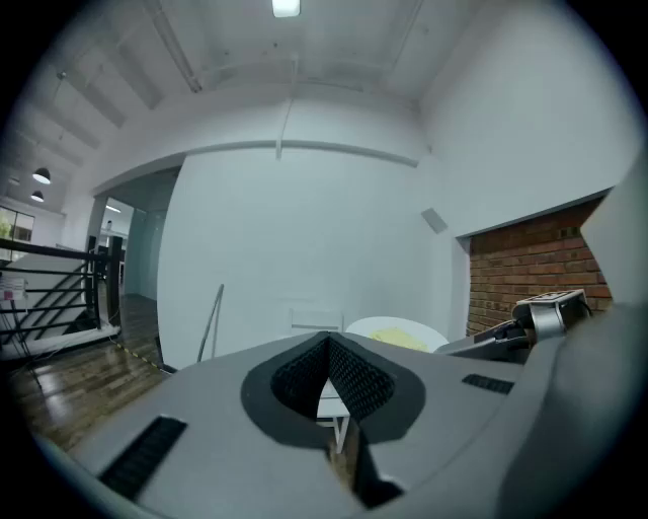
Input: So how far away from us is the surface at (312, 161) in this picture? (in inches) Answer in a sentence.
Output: Its depth is about 43.4in.
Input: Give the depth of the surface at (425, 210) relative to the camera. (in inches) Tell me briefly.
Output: 42.4in or so.
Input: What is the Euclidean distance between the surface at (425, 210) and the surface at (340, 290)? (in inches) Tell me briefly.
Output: Roughly 36.7in in a straight line.
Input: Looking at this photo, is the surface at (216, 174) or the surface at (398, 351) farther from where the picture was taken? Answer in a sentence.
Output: The surface at (216, 174) is the more distant one.
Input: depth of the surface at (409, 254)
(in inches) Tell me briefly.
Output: About 43.4in.
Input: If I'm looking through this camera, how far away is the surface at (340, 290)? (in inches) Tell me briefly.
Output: Depth: 40.5in.
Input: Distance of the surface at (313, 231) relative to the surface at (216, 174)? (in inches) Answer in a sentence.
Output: The distance is about 38.4in.
